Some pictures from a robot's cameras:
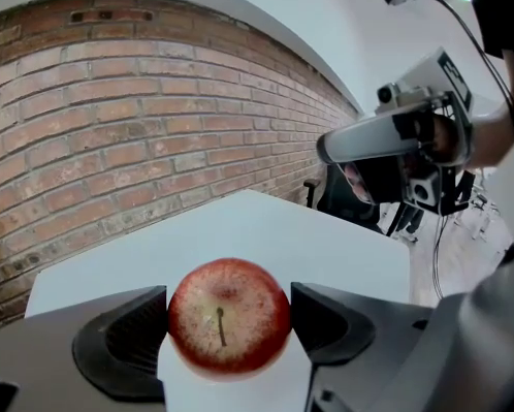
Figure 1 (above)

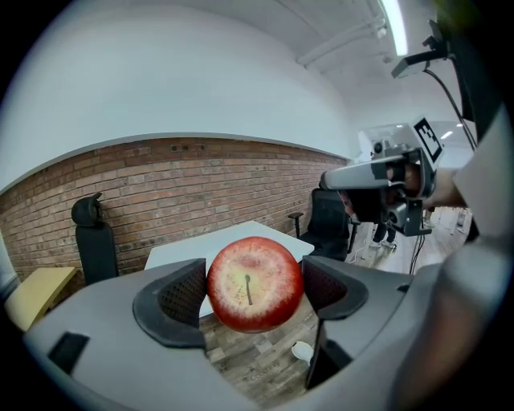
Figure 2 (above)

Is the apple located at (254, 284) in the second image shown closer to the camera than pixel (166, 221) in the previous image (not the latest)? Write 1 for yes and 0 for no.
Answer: 1
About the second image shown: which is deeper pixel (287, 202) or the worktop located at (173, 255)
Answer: Pixel (287, 202).
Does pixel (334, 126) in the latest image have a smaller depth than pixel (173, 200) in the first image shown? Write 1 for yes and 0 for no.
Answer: 0
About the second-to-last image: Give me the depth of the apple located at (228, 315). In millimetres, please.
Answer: 58 mm.
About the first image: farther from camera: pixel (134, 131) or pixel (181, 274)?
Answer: Pixel (134, 131).
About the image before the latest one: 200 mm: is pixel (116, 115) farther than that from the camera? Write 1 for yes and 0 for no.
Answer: 1
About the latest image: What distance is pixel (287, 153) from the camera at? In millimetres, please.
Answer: 1202 mm.
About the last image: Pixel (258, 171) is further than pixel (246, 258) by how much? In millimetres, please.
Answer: 942 mm.
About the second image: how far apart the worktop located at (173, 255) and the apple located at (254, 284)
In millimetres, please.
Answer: 692 mm.
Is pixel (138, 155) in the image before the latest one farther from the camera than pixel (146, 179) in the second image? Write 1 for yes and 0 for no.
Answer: 0
